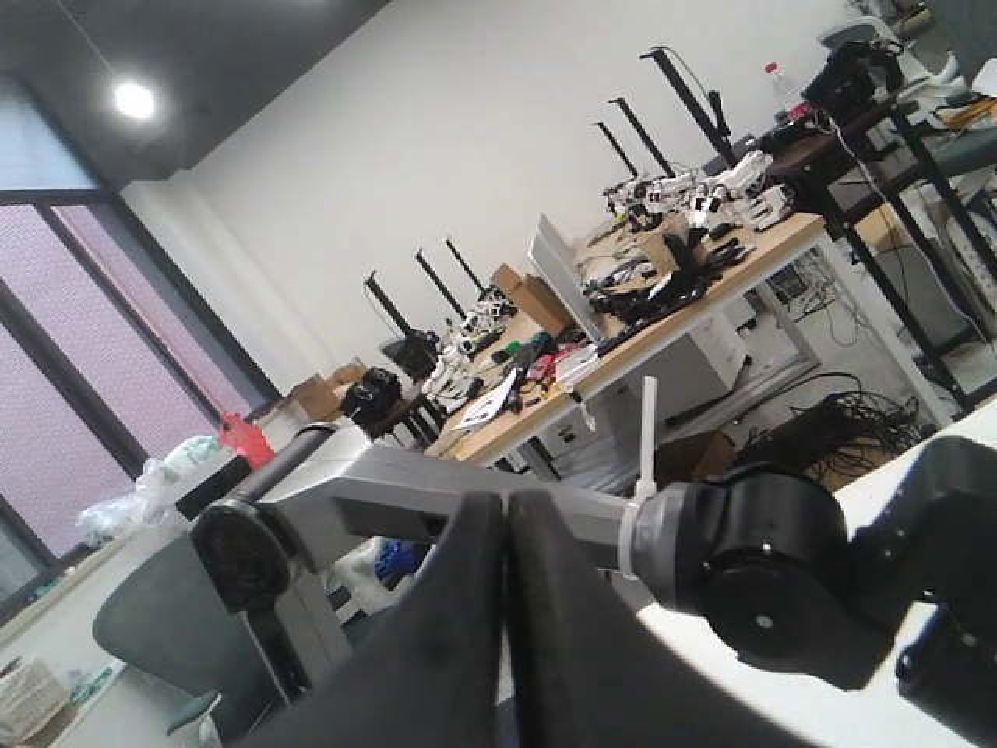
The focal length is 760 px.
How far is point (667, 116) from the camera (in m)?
4.775
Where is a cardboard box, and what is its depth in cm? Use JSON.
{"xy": [531, 295], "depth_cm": 234.0}
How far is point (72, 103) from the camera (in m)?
4.730
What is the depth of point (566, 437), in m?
3.925
